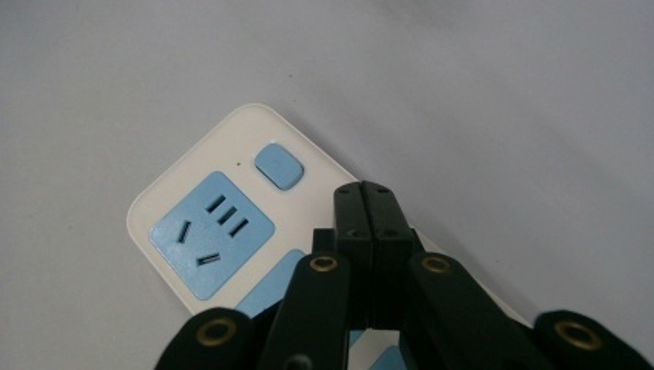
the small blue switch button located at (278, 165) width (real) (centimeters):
1.1
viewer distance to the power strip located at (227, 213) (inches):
4.5
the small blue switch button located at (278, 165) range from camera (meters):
0.118
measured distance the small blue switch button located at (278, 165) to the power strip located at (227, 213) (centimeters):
2.4
